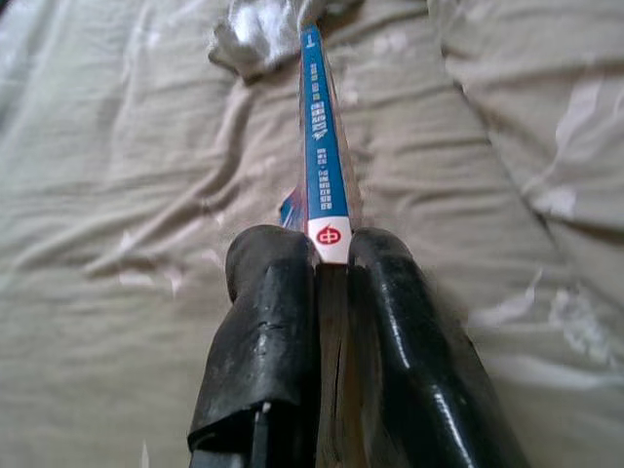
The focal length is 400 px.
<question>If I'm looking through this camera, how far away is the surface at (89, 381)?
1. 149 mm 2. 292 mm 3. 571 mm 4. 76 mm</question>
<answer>2</answer>
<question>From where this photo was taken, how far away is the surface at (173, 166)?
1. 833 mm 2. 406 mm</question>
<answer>2</answer>
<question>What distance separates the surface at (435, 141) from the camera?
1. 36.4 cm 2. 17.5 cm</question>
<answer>1</answer>
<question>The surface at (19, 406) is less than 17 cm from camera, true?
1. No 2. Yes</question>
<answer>1</answer>
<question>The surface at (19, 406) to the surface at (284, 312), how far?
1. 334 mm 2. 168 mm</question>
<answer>1</answer>
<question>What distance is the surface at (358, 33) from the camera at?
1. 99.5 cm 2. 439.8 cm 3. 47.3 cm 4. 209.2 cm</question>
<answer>3</answer>
